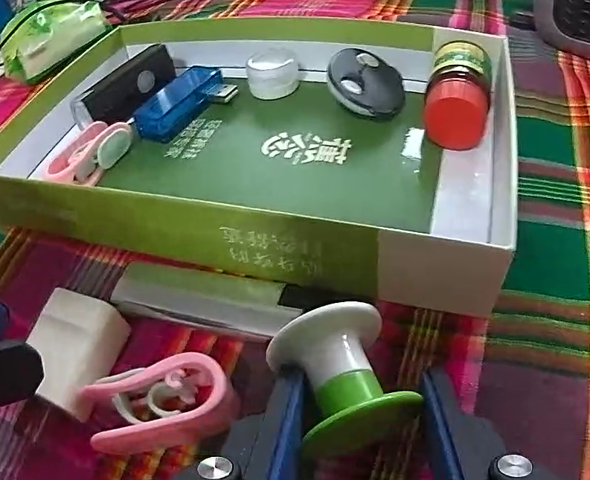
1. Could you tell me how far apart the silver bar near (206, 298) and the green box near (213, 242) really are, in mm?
19
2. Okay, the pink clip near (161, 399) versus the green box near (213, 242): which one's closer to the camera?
pink clip
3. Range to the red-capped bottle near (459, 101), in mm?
172
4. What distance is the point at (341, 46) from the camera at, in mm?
232
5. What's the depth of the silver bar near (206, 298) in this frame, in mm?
152
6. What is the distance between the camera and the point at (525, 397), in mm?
117
